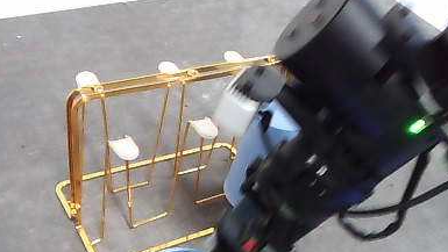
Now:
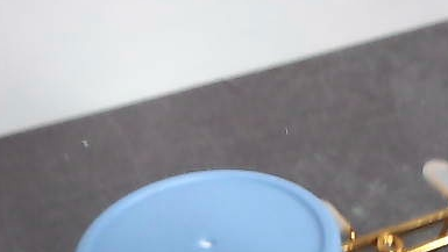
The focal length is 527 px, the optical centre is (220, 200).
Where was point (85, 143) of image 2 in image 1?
[18, 36]
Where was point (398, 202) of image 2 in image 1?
hidden
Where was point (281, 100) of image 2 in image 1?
[163, 22]
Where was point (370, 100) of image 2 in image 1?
[225, 29]
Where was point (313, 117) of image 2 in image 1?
[185, 36]
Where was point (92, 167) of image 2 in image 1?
[26, 53]
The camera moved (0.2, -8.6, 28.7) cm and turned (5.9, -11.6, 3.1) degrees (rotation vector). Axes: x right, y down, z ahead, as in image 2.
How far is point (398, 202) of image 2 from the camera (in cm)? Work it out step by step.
Match in image 1: hidden, so can't triangulate
Depth ≈ 49.3 cm
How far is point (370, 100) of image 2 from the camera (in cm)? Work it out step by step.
Match in image 1: (225, 29)
Lens distortion: small
Corrected for the turn = (225, 29) rotated by (-5.9, 11.6, -3.1) degrees = (324, 82)
Shift in x = 324 - 370 = -46 px
Pixels from centre = 324 - 220 = 104 px
Depth = (focal length · move right - pixels from centre · move ahead) / shift = (527 · 0.2 - 104 · 28.7) / (-46) = (105.4 - 2984.8) / (-46) = -2879.4 / (-46) = 62.6 cm
